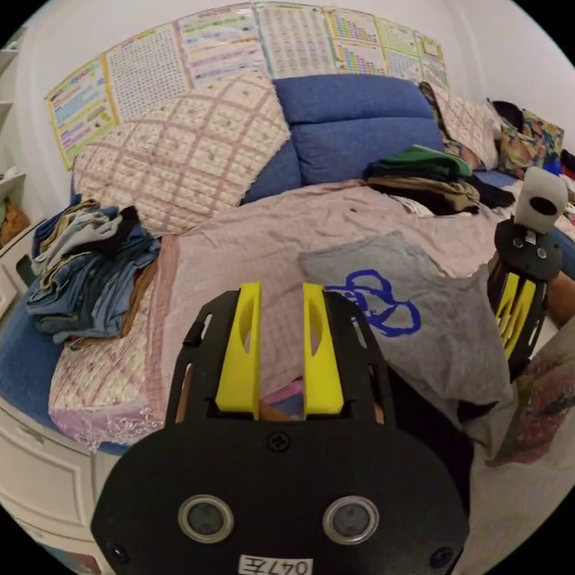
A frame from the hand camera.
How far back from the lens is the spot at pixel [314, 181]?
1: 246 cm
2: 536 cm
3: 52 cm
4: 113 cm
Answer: 1
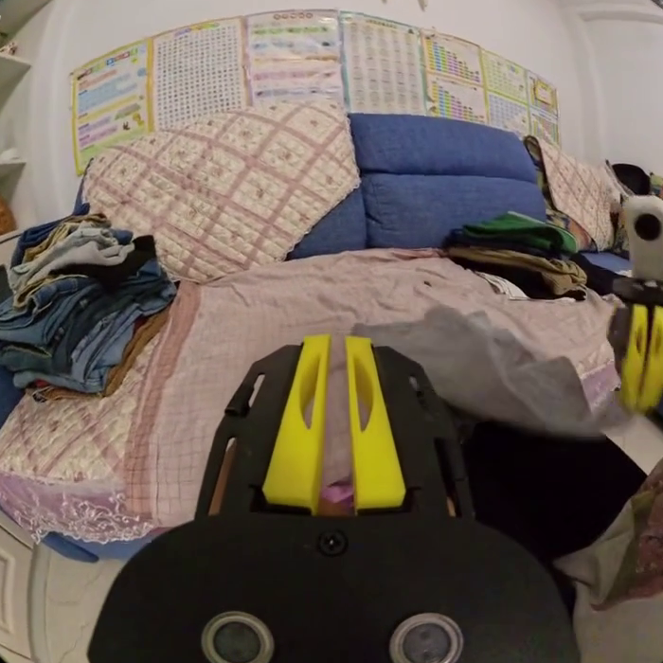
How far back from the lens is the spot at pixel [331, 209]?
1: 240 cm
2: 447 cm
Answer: 1
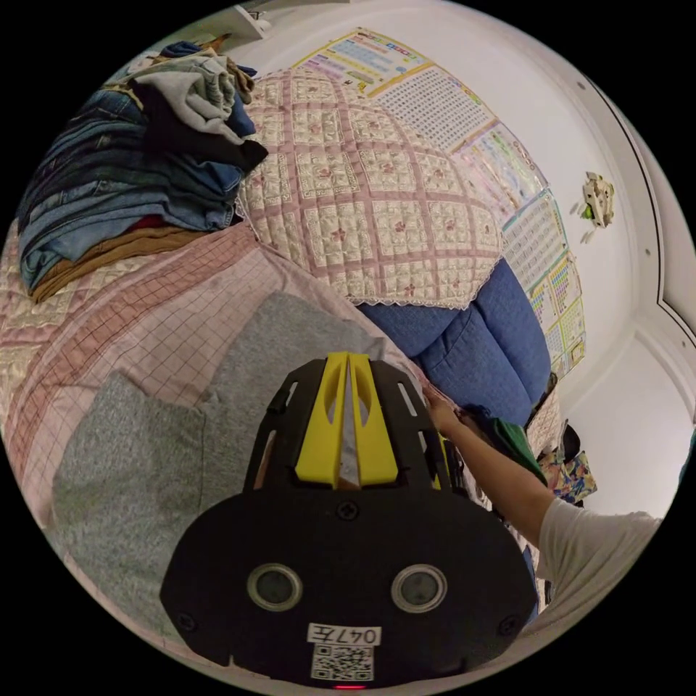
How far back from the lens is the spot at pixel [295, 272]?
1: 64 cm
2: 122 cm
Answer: 2
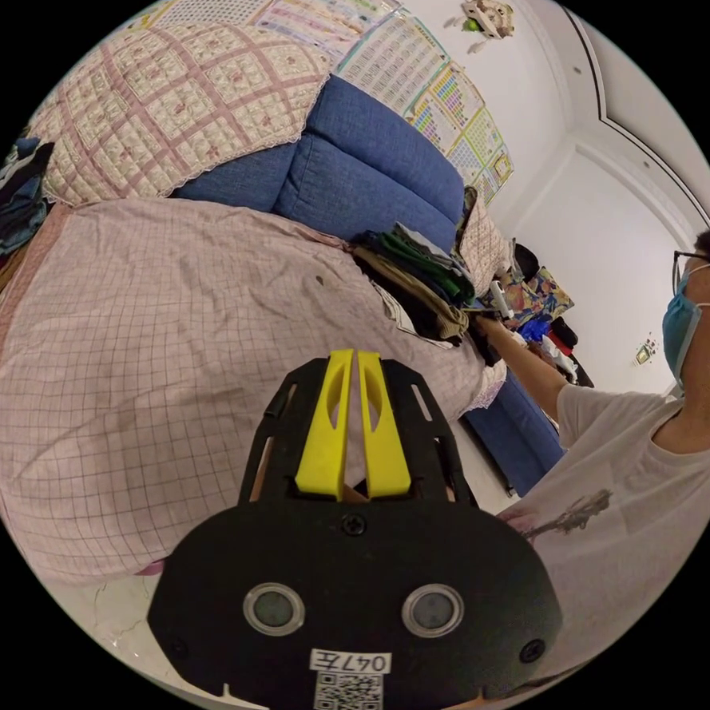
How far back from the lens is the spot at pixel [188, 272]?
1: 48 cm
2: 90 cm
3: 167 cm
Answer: 2
